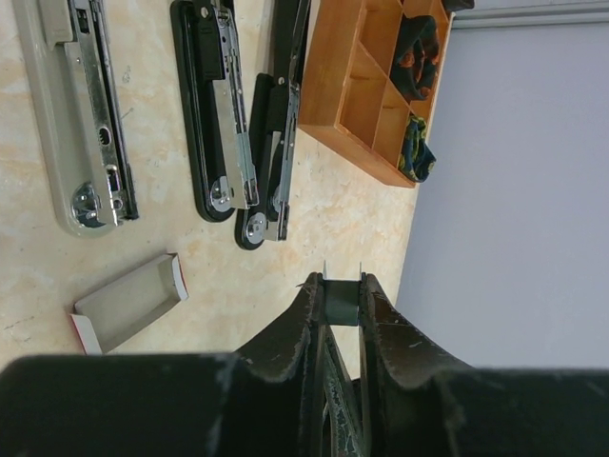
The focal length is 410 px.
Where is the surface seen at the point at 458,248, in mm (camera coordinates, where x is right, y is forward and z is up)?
(301, 780, -40)

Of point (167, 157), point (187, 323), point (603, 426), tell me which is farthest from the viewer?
point (187, 323)

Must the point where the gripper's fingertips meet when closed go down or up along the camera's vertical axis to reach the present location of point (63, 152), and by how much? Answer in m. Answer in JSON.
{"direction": "up", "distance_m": 0.060}

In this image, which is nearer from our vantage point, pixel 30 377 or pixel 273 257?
pixel 30 377

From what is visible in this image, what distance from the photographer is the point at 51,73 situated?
220 millimetres

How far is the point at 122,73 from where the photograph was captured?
0.843 feet

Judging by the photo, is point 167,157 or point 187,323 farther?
point 187,323

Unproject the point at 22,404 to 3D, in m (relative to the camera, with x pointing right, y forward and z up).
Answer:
(-0.021, 0.033, -0.013)

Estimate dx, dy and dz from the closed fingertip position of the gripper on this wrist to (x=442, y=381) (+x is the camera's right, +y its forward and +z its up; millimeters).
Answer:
(0, -109, 4)

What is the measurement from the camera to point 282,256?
1.414ft

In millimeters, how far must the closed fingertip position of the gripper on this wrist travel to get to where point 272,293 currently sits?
287

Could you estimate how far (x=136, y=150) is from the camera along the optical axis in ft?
0.899

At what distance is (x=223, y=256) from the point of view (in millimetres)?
358

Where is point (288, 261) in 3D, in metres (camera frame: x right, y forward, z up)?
(-0.016, 0.441, -0.035)

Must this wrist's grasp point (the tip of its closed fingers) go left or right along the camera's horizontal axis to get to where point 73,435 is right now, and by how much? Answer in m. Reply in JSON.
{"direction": "left", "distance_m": 0.031}

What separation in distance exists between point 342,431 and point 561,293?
2.241ft

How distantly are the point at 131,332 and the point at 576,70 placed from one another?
82.2cm

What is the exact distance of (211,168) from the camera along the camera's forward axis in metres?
0.316

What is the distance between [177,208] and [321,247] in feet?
0.720

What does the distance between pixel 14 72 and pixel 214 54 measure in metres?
0.112

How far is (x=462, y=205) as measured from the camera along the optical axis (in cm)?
78.4

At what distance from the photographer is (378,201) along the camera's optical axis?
0.616m

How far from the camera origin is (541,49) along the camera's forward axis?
29.06 inches

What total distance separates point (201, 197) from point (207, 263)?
0.190 feet

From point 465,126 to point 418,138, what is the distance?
28.8cm

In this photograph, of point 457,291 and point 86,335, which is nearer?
point 86,335

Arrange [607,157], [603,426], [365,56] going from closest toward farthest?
1. [603,426]
2. [365,56]
3. [607,157]
